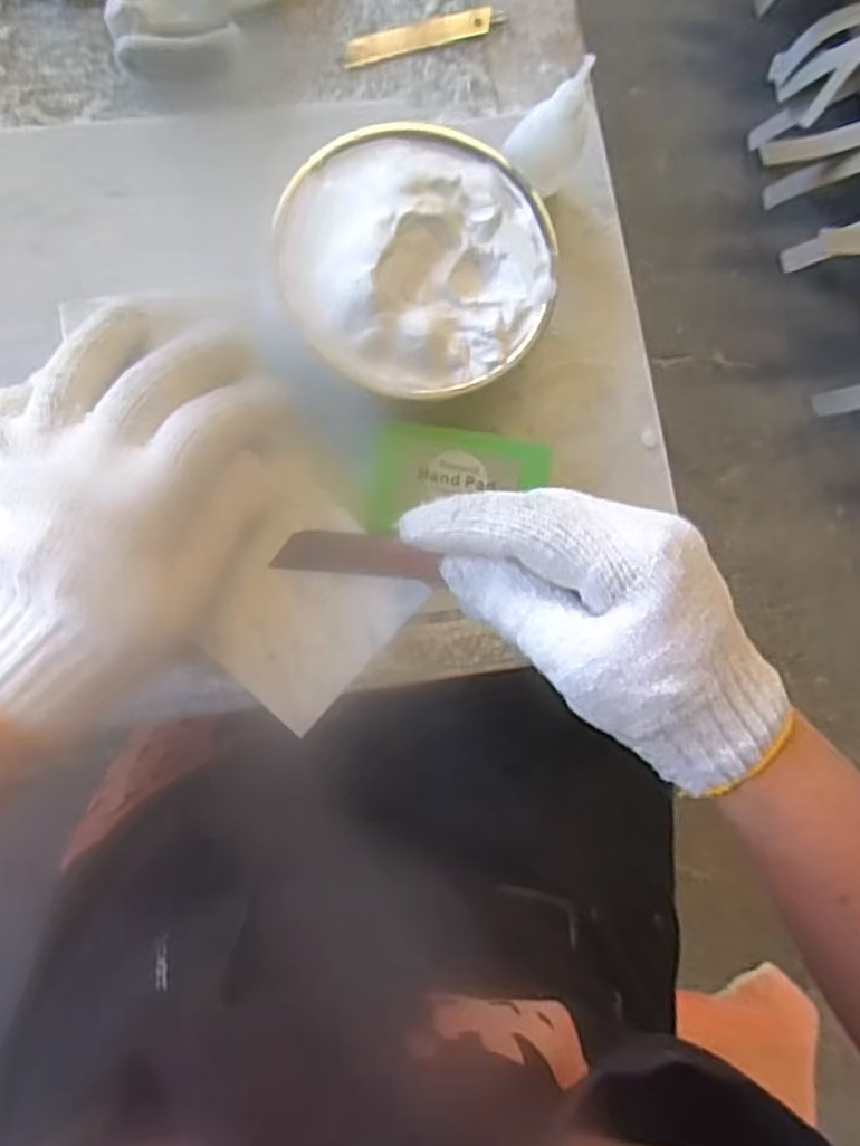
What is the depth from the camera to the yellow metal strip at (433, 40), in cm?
48.4
